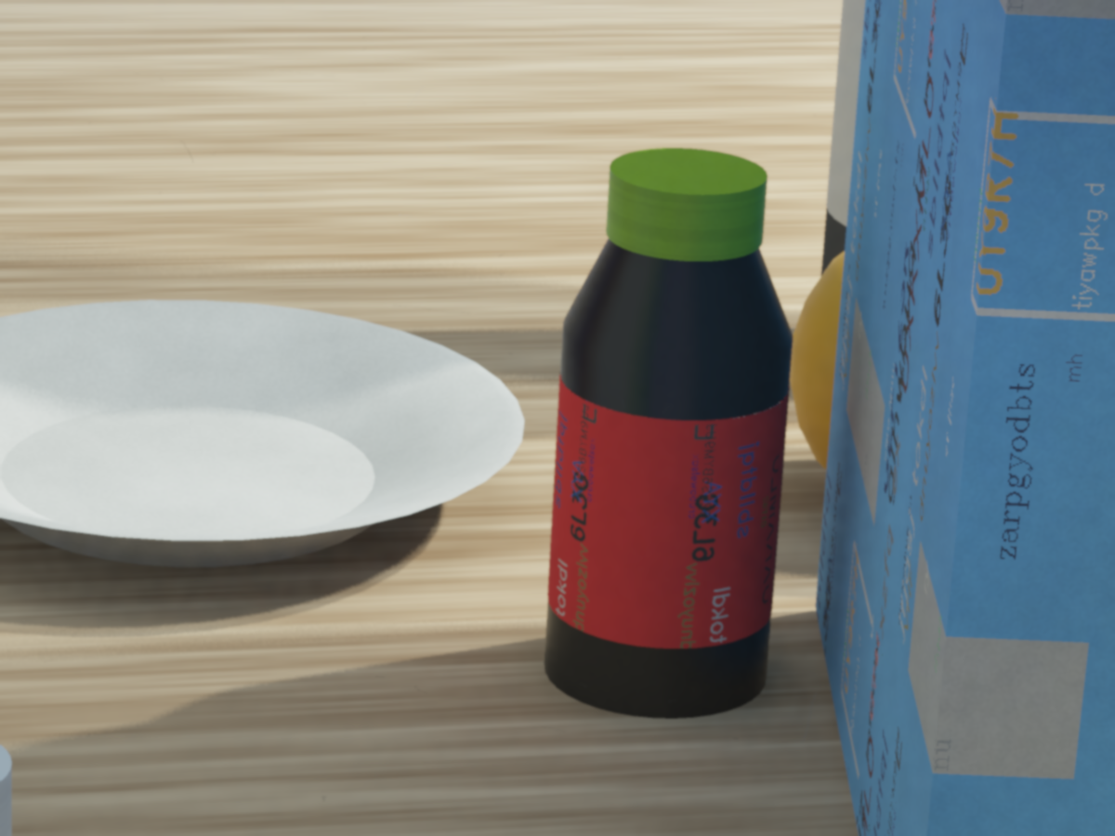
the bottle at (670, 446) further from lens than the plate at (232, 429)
no
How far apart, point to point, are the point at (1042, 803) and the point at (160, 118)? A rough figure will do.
56 cm
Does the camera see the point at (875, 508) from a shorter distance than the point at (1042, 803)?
no
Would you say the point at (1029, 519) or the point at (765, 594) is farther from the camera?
the point at (765, 594)
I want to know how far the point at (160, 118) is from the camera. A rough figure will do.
110 cm
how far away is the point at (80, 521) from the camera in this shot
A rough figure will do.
80 cm
